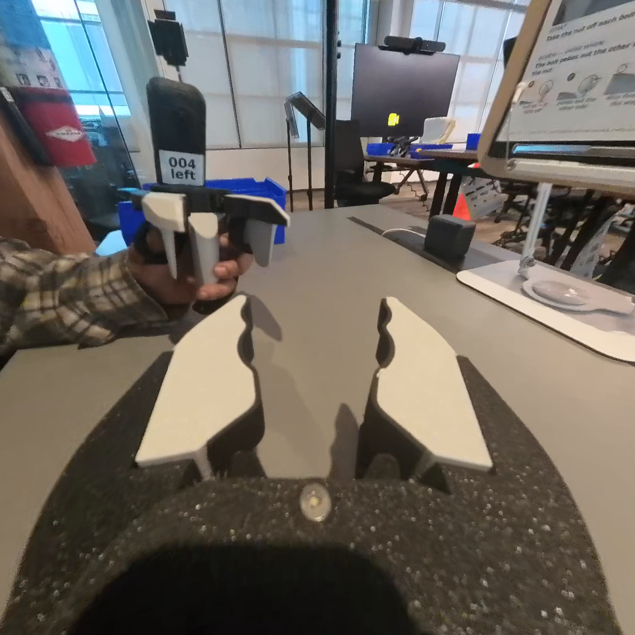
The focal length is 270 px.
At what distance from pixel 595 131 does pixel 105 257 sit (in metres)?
0.520

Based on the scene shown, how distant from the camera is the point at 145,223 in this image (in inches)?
8.38

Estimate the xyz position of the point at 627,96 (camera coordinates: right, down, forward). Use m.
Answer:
(0.292, -0.208, 0.250)

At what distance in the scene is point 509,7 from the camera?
15.966 feet

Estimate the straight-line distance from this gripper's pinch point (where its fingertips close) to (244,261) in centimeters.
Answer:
15.9

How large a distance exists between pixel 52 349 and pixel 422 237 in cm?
63.7

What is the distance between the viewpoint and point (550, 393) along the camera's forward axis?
0.235m

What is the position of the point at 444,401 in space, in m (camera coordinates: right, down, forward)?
(0.035, 0.023, 0.074)

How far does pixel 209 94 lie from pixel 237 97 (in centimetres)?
42.7

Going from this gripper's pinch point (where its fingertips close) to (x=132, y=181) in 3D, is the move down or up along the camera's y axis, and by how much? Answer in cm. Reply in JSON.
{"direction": "up", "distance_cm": 151.6}

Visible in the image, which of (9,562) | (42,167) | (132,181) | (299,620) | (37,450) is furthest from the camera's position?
(132,181)

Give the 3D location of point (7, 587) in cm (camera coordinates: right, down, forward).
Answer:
(-15.9, 13.8, 13.6)

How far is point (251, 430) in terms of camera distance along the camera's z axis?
7.0 cm

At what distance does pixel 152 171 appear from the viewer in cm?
386.9

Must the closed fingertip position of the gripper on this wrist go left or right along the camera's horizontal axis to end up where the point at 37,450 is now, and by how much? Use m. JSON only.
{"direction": "left", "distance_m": 0.206}

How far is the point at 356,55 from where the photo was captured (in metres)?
3.344

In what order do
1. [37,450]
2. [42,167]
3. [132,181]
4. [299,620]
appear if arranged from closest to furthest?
[299,620] → [37,450] → [42,167] → [132,181]

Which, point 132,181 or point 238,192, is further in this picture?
point 132,181

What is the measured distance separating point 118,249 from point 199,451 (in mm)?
630

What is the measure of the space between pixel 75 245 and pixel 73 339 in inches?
22.86

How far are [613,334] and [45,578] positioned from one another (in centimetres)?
45.4

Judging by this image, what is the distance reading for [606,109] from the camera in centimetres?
26.3

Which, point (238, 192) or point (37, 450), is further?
point (238, 192)

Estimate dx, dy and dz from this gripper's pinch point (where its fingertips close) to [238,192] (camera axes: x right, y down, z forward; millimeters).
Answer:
(-192, -296, 507)

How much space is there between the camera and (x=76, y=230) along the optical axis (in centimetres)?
70.5

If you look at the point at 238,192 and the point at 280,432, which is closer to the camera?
the point at 280,432

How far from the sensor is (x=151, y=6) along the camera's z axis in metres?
3.350
